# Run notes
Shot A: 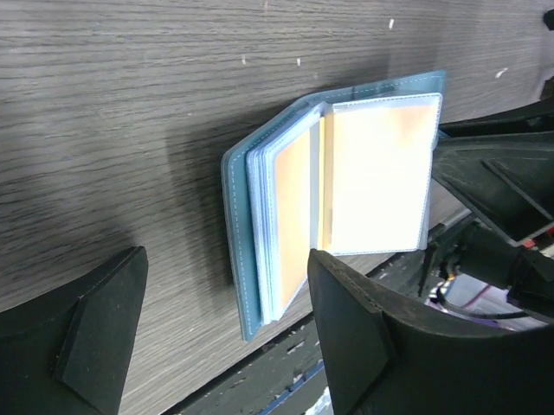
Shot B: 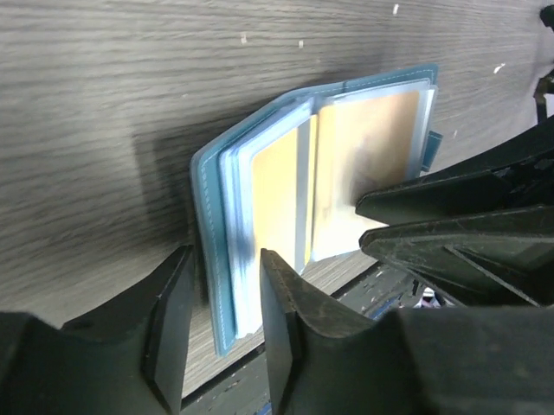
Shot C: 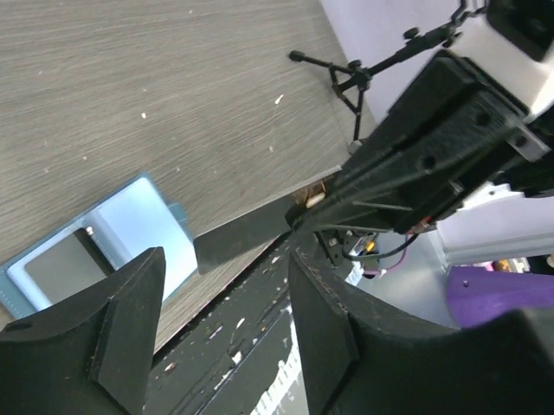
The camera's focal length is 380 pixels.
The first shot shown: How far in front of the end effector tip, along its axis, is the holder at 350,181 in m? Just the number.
0.057
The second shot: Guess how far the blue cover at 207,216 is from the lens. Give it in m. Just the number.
0.132
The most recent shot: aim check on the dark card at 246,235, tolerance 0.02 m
nope
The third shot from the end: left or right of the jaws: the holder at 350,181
right
